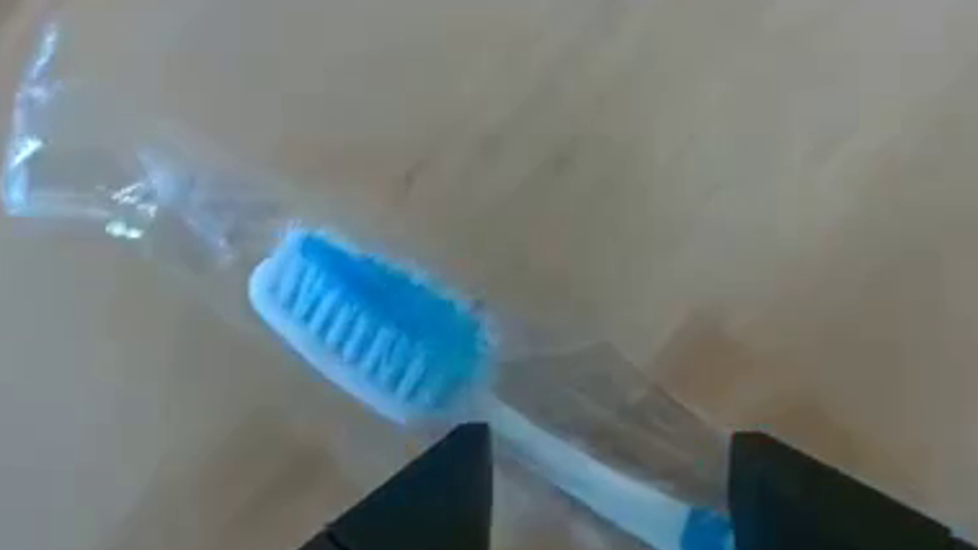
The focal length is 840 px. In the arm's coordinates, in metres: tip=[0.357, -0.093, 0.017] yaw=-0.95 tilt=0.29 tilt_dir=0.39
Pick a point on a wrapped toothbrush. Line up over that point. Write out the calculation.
Wrapped toothbrush: pixel (455, 373)
Where the gripper would land: (601, 447)
Error right in the image ≈ -0.021 m
Error up in the image ≈ 0.012 m
Image right, in the arm's axes = (cos(yaw), sin(yaw)) = (cos(-0.95), sin(-0.95)) = (0.582, -0.813)
Image up, in the arm's axes = (-sin(yaw), cos(yaw)) = (0.813, 0.582)
Move = error right × image right + error up × image up = -0.021 × (0.582, -0.813) + 0.012 × (0.813, 0.582) = (-0.002, 0.024) m
Target = tip + move = (0.357, -0.093) + (-0.002, 0.024) = (0.355, -0.069) m
Length of the move = √((-0.002)² + 0.024²) = 0.024 m
Lined up to begin with (within 0.02 m)? 0.024 ≥ 0.02, so no
